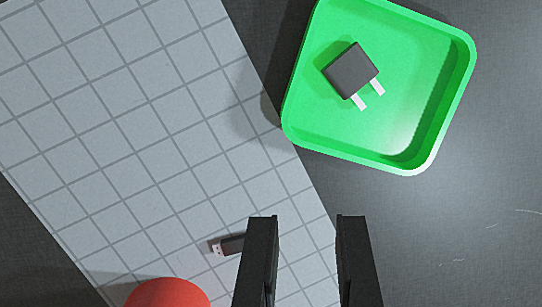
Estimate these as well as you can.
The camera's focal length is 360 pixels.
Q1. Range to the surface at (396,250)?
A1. approximately 15.2 in

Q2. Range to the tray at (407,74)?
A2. approximately 12.6 in

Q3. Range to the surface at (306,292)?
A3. approximately 15.8 in

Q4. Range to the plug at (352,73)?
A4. approximately 12.1 in

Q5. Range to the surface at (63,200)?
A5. approximately 14.2 in

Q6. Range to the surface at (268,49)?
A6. approximately 12.5 in

